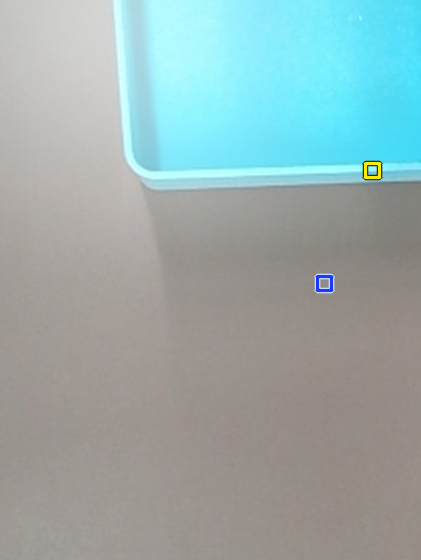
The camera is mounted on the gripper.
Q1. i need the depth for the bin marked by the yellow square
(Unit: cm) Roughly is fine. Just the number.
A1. 43

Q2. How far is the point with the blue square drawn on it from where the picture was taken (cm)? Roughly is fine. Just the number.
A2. 52

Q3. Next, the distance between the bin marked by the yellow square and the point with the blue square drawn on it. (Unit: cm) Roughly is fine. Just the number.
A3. 11

